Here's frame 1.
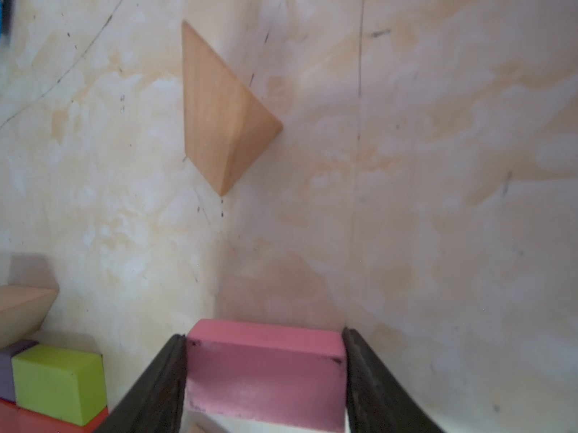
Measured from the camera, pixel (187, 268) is five inches away.
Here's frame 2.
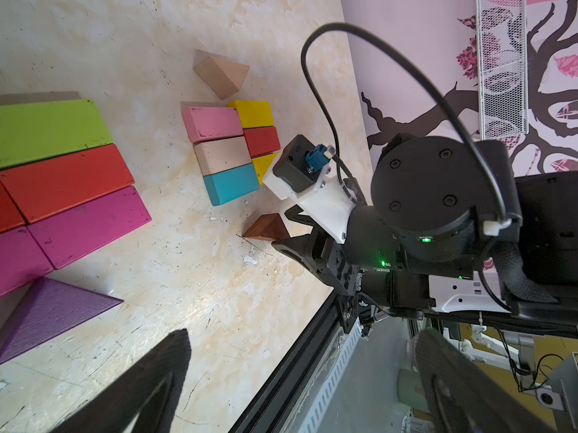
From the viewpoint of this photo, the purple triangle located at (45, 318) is five inches away.
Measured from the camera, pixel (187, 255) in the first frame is five inches away.
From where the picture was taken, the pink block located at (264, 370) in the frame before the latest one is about four inches away.
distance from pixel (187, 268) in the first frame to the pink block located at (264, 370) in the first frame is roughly two inches
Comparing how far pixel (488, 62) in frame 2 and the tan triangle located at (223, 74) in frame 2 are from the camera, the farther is pixel (488, 62) in frame 2.
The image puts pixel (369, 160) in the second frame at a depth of twenty-seven inches.
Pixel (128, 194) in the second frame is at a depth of seven inches.
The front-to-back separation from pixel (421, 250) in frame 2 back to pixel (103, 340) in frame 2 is one inch.
